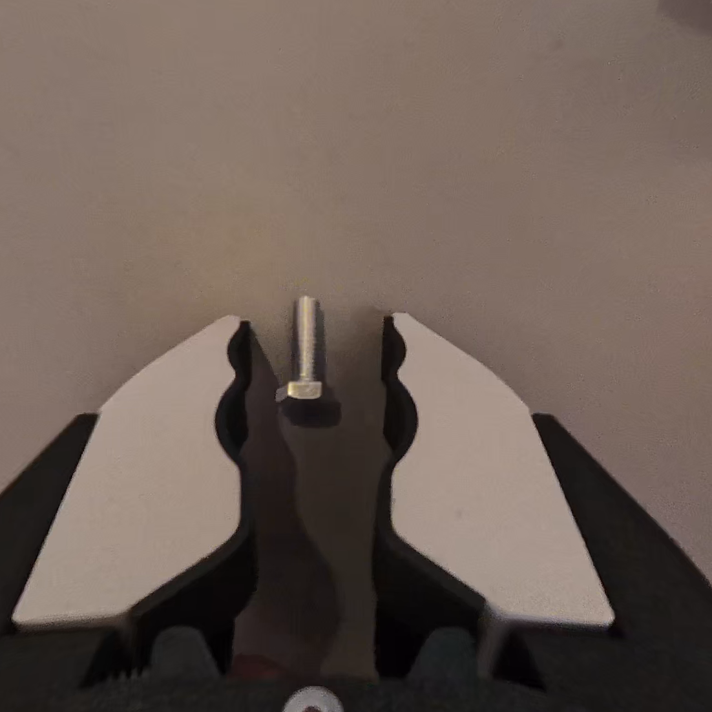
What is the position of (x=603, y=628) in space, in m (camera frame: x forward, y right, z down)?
(0.063, 0.029, 0.032)

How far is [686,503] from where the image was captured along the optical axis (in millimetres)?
144

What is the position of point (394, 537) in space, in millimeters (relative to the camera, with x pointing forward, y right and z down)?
(71, 5, 25)

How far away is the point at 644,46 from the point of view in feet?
0.561

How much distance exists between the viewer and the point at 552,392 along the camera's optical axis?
0.148 m

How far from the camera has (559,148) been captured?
16.3 centimetres

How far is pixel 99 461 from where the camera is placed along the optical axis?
0.080m

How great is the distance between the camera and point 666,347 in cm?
15.2

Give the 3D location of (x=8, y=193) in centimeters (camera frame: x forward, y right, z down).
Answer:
(15.0, -10.5, -4.8)

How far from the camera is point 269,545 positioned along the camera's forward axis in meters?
0.135

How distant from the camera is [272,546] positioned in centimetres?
13.5

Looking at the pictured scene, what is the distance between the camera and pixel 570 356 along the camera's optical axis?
0.150 metres
